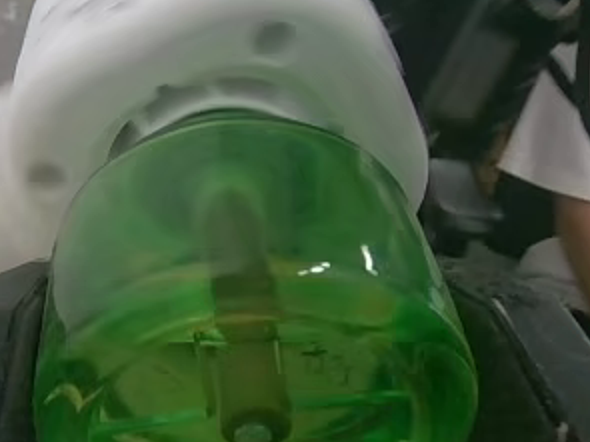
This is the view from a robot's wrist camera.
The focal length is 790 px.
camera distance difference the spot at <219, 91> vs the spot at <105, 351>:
23 millimeters
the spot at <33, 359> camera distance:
76 millimeters
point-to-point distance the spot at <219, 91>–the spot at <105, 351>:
36 millimeters
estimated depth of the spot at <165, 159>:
86 millimeters
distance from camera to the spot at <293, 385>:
74 millimeters
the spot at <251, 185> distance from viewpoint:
81 millimeters
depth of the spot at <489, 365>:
79 millimeters
